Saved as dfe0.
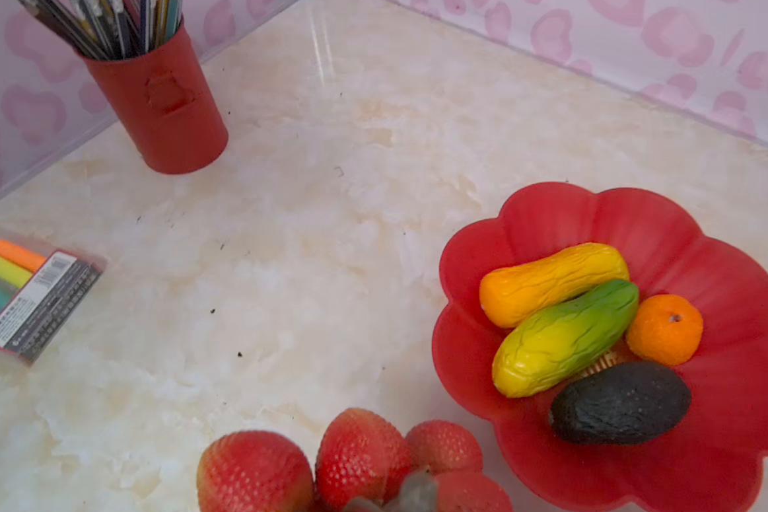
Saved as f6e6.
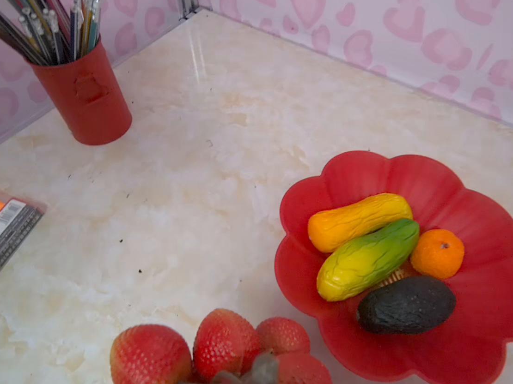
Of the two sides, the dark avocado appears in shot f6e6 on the right.
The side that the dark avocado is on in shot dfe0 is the right.
